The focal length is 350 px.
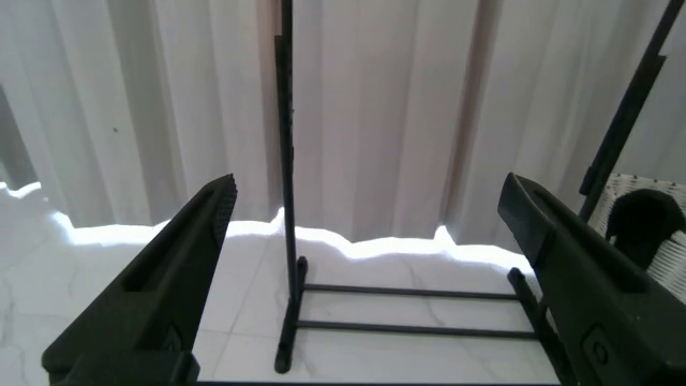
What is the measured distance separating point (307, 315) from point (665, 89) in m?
1.217

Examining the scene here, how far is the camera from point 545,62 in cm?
99.2

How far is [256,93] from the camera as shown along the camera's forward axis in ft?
3.657

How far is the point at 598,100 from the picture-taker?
3.383 feet

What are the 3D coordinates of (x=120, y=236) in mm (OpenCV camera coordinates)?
(-793, 152, 1250)

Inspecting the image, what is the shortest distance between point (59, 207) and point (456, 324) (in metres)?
1.442

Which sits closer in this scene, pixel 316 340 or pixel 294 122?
pixel 316 340

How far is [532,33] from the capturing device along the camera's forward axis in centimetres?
96.6

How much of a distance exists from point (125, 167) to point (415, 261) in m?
1.055

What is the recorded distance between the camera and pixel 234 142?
3.914 feet

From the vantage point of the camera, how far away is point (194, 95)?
1115 mm

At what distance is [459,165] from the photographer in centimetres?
119.1

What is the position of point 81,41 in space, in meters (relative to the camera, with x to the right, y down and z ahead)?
(-0.759, -0.451, 1.013)

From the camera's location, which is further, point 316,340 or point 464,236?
point 464,236

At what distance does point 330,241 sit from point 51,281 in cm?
88.7

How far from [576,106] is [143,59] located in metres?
1.317

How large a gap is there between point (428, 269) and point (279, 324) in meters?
0.528

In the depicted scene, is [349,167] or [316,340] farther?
[349,167]

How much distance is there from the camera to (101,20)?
0.991 m

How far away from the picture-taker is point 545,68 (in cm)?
99.8

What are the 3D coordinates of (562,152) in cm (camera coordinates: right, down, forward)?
(70.4, -13.2, 109.5)
